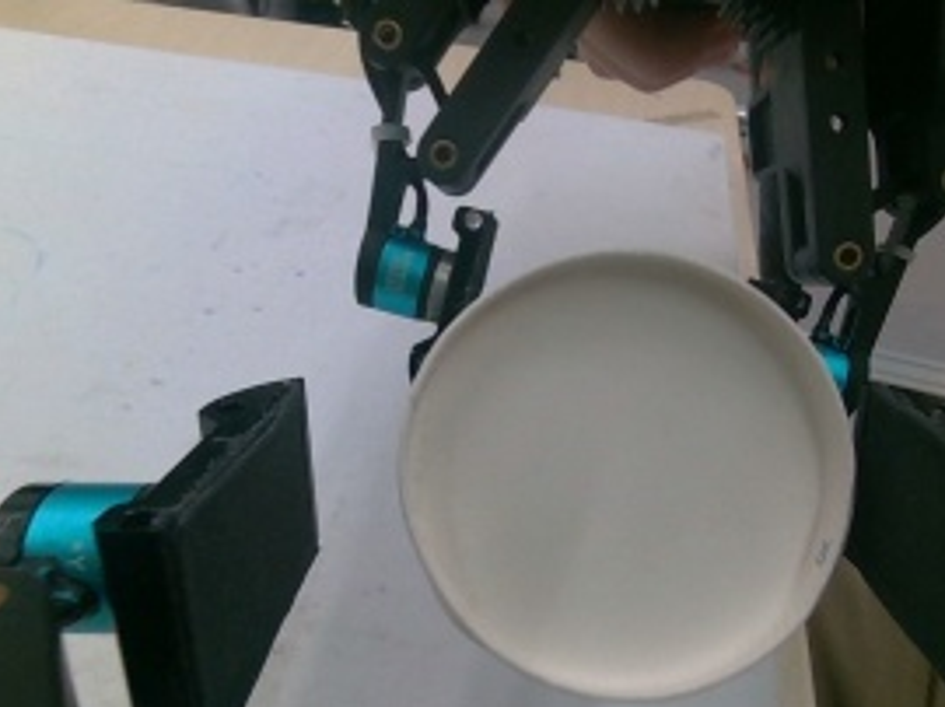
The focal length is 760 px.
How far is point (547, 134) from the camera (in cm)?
43.5
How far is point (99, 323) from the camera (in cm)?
30.1
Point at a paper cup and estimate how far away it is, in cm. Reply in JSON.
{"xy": [628, 467], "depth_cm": 8.5}
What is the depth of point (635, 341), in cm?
8.8
